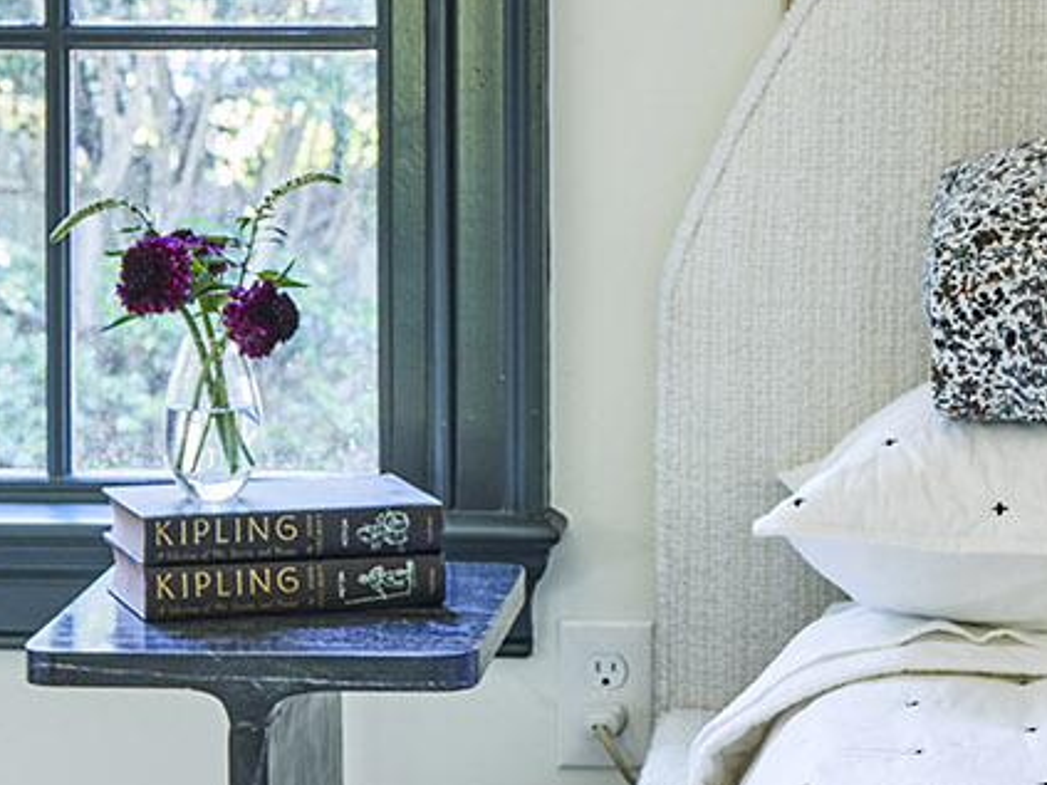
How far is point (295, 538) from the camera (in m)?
2.143
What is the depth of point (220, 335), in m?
2.273
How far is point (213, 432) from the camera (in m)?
2.281
